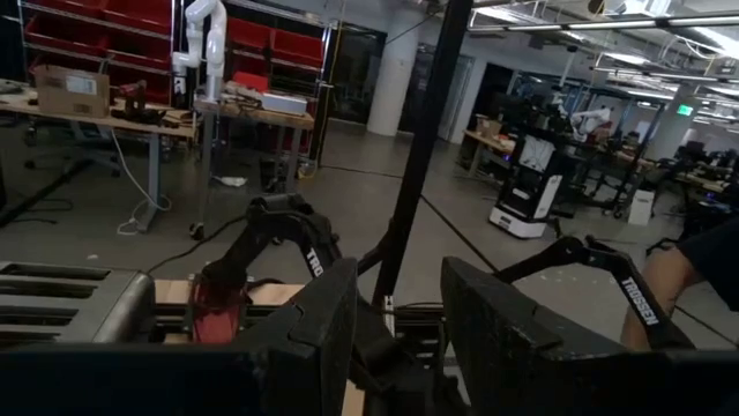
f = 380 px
> I want to know how far pixel (537, 216) is from pixel (520, 227).
Options: 22 centimetres | 9 centimetres | 6 centimetres | 14 centimetres
22 centimetres
> Tell me the distance from the viewpoint to pixel (539, 138).
Options: 259 centimetres | 388 centimetres | 173 centimetres
388 centimetres
> Pixel (75, 131) to pixel (501, 149), how far?
Options: 126 centimetres | 64 centimetres | 490 centimetres | 248 centimetres
490 centimetres
